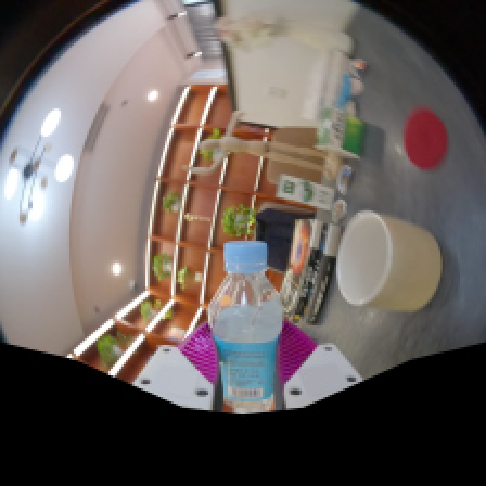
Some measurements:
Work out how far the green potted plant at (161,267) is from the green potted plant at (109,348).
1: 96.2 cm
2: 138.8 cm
2: 138.8 cm
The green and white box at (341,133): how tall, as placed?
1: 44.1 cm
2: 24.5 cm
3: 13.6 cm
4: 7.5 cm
4: 7.5 cm
